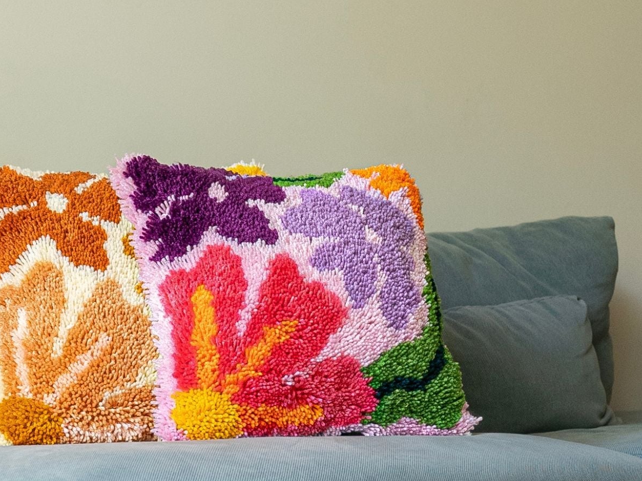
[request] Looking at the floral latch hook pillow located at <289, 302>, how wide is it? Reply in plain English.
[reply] That'd be about 1.4 feet.
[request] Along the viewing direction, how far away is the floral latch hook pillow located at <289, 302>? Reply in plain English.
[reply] Roughly 7.6 feet.
